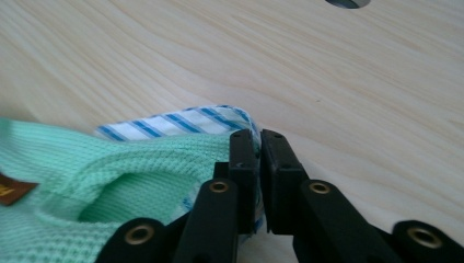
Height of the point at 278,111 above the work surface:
0.000 m
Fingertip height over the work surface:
0.033 m
